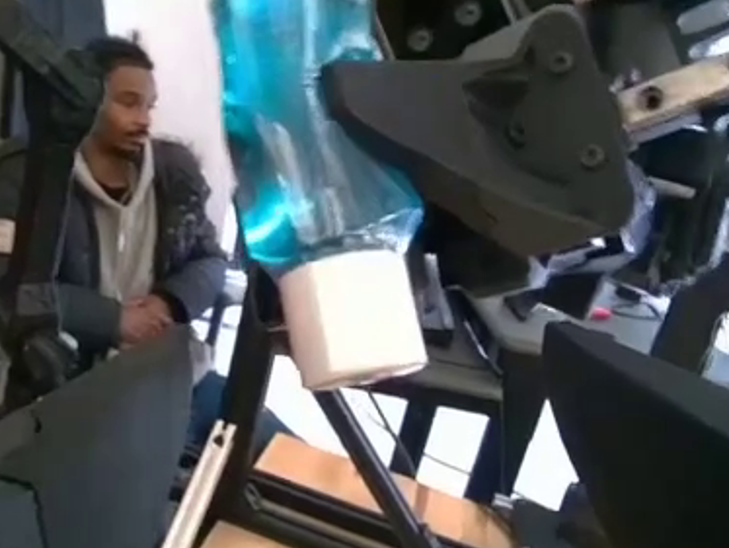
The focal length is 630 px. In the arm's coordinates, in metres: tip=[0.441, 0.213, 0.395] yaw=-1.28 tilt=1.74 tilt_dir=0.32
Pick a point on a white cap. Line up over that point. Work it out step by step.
White cap: pixel (355, 316)
Going straight down, the gripper lands at: (380, 344)
Error right in the image ≈ -0.007 m
Error up in the image ≈ -0.008 m, after correcting for the viewing angle (in raw pixels, the point is above the landing spot)
Image right, in the arm's axes = (cos(yaw), sin(yaw)) = (cos(-1.28), sin(-1.28)) = (0.287, -0.958)
Image up, in the arm's axes = (-sin(yaw), cos(yaw)) = (0.958, 0.287)
Move = error right · image right + error up · image up = -0.007 · (0.287, -0.958) + (-0.008) · (0.958, 0.287) = (-0.010, 0.004) m
Target = tip + move = (0.441, 0.213) + (-0.010, 0.004) = (0.431, 0.217) m
Distance to move = √((-0.010)² + 0.004²) = 0.011 m
Lined up already (within 0.02 m)? 0.011 < 0.02, so yes
